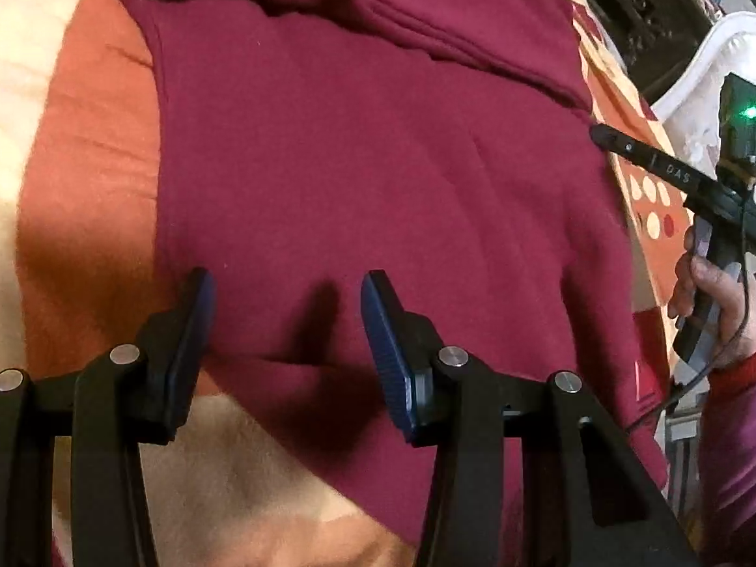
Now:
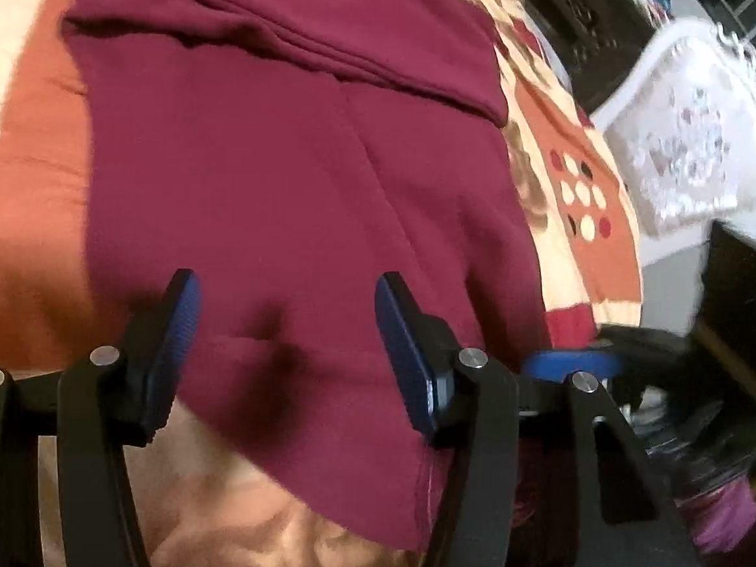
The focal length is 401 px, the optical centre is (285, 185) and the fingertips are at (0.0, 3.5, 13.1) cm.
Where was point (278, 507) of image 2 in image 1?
[368, 541]
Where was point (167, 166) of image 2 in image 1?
[255, 151]
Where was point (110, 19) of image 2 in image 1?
out of view
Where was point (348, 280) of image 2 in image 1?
[455, 278]
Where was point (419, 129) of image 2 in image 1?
[514, 116]
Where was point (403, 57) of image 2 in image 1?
[494, 37]
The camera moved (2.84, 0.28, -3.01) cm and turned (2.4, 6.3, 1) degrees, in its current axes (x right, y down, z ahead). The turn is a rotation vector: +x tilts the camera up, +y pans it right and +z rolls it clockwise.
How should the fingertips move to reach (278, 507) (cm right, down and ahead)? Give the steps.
In image 1: (368, 541)
Lens distortion: too large to triangulate
Depth by eye ≈ 14.1 cm
Right of the camera ≈ -0.3 cm
Down from the camera ≈ 14.9 cm
From the fingertips = (right, down, depth) - fingertips = (-0.3, 14.9, 14.1) - (0.0, 3.5, 13.1) = (-0.3, 11.4, 1.0) cm
Between the fingers? no
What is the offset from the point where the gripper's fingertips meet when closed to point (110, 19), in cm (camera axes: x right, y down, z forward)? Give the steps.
In image 1: out of view, so can't triangulate
Depth by eye ≈ 19.8 cm
Right of the camera ≈ -10.0 cm
Down from the camera ≈ -9.4 cm
From the fingertips = (right, down, depth) - fingertips = (-10.0, -9.4, 19.8) - (0.0, 3.5, 13.1) = (-10.0, -12.9, 6.7) cm
Between the fingers? no
